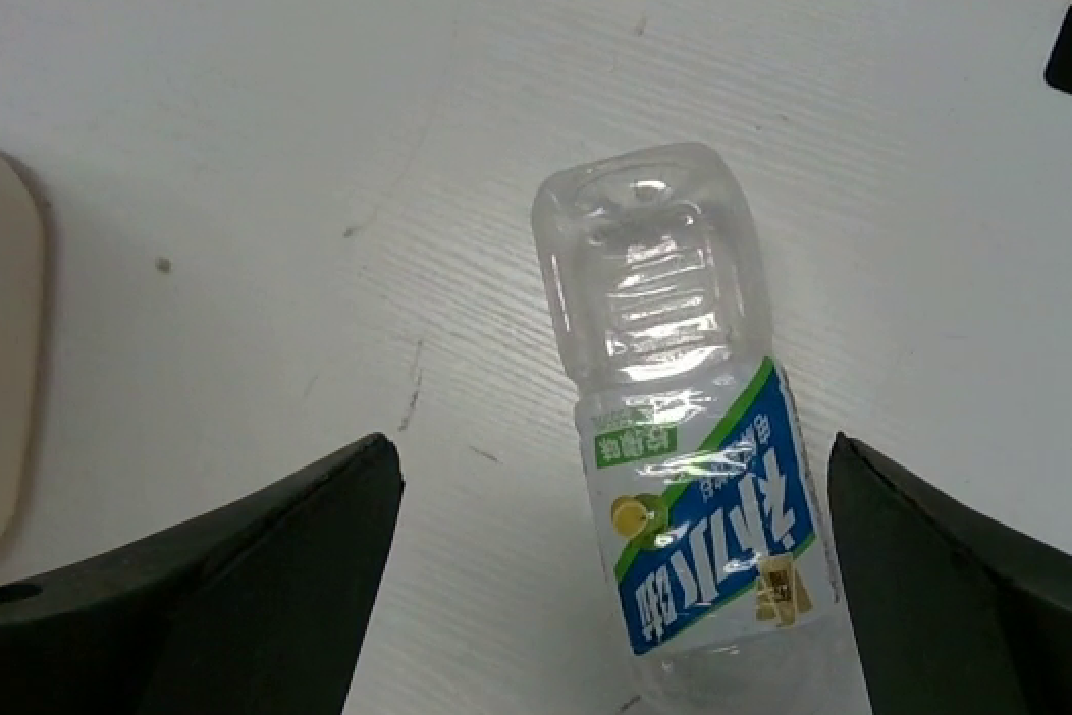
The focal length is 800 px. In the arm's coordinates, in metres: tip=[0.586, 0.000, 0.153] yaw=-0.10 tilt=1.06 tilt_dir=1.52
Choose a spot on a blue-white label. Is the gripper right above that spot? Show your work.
Blue-white label: pixel (685, 475)
Where the gripper would land: (640, 467)
Gap right in the picture ≈ 0.012 m
Gap up in the picture ≈ -0.003 m
Picture right, in the arm's axes = (cos(yaw), sin(yaw)) = (cos(-0.10), sin(-0.10)) = (0.995, -0.100)
Picture up, in the arm's axes = (-sin(yaw), cos(yaw)) = (0.100, 0.995)
Move = gap right × picture right + gap up × picture up = 0.012 × (0.995, -0.100) + (-0.003) × (0.100, 0.995) = (0.012, -0.004) m
New position = tip + move = (0.586, 0.000) + (0.012, -0.004) = (0.598, -0.004) m
Distance to move = √(0.012² + (-0.004)²) = 0.013 m
Lined up (within 0.02 m)? 0.013 < 0.02, so yes
